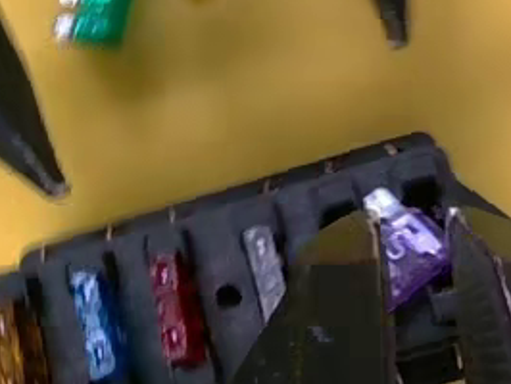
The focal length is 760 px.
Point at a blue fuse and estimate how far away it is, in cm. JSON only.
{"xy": [87, 283], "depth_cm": 13.3}
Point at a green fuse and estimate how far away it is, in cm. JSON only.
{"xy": [95, 4], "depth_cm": 17.7}
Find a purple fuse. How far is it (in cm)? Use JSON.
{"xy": [415, 250], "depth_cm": 13.3}
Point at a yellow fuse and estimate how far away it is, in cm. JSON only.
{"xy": [18, 354], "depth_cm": 13.2}
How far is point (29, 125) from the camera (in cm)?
14.6
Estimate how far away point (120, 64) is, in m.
0.178
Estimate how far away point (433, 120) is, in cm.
16.7
